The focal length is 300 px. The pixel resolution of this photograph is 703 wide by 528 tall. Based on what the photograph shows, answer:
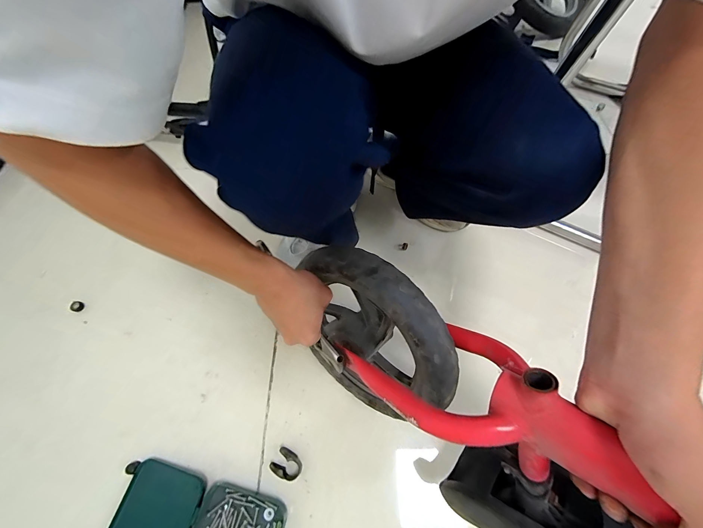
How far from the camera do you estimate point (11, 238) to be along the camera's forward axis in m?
0.705

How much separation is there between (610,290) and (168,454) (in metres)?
0.605

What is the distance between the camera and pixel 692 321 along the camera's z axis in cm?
18.5

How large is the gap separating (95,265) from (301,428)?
1.906ft

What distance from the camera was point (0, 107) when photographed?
0.136 metres

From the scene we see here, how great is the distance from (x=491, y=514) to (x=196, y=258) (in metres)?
0.351

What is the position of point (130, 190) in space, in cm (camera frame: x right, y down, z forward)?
(-15.3, -5.0, 20.7)

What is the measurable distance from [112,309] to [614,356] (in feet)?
2.507

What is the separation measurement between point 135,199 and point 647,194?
35.3 centimetres

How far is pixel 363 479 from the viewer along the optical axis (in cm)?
45.3

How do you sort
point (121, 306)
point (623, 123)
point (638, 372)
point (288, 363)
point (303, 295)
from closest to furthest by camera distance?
point (638, 372)
point (623, 123)
point (303, 295)
point (288, 363)
point (121, 306)

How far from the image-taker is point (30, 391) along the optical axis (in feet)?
1.676

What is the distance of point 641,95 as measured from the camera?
0.215 metres

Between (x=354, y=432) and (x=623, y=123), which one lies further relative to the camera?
(x=354, y=432)

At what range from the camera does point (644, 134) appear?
20.7 cm

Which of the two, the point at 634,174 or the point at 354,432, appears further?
the point at 354,432

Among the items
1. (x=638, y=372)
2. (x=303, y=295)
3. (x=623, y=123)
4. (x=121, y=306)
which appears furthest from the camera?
(x=121, y=306)

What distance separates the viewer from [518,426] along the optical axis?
244 mm

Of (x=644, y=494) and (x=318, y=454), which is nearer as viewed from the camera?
(x=644, y=494)

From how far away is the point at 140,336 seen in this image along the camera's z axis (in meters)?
0.561

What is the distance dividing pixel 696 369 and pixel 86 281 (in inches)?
35.24

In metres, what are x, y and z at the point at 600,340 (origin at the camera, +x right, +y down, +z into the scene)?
(0.181, 0.055, 0.218)

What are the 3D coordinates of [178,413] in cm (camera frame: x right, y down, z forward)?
(-28.3, 24.4, 49.4)
